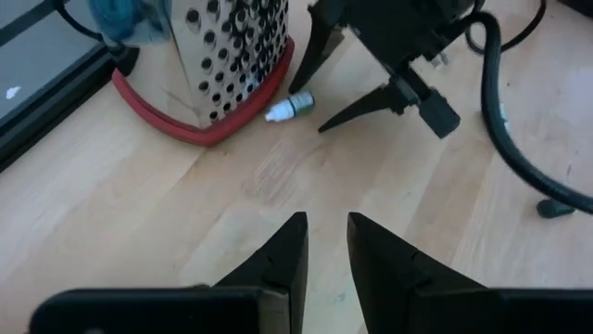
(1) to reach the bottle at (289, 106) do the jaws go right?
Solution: No.
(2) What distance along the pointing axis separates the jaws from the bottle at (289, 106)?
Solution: 19.0 cm from the fingertips.
